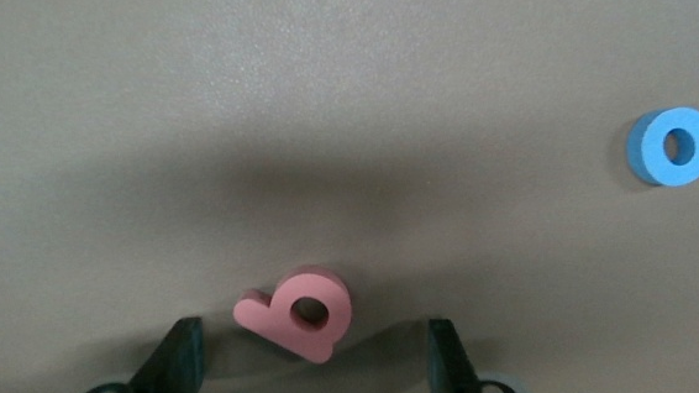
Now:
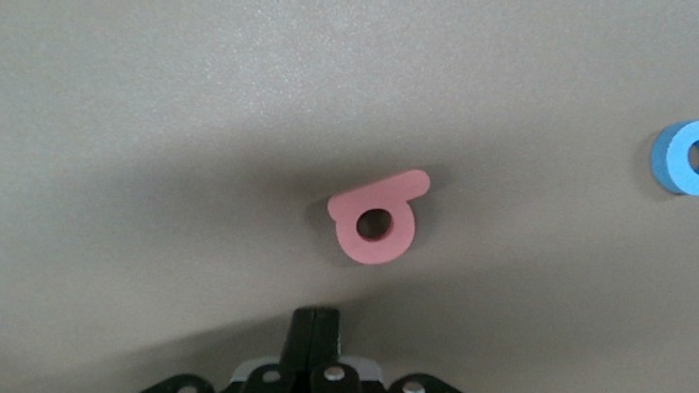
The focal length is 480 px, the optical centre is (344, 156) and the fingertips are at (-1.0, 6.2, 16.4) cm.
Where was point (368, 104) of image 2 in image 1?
[330, 93]
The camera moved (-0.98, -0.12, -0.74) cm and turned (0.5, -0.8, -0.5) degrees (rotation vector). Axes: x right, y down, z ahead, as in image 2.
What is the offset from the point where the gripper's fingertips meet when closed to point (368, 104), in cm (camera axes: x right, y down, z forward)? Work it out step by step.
Same point in image 1: (330, 93)
Lens distortion: small
Corrected for the turn = (330, 93) rotated by (-0.5, 0.8, 0.5) degrees = (337, 97)
Shift in x = 337 - 368 = -31 px
Pixels from centre = 337 - 344 = -7 px
Depth = (focal length · move right - pixels from centre · move ahead) / shift = (480 · (-0.98) - (-7) · (-0.74)) / (-31) = (-470.4 - 5.18) / (-31) = -475.58 / (-31) = 15.3 cm
Right of the camera = (x - centre x) · depth / focal length = (368 - 344) · 15.3 / 480 = 0.8 cm
Down from the camera = (y - centre y) · depth / focal length = (104 - 156) · 15.3 / 480 = -1.7 cm
From the fingertips = (right, down, depth) - fingertips = (0.8, -1.7, 15.3) - (-1.0, 6.2, 16.4) = (1.8, -7.9, -1.1) cm
Between the fingers? no
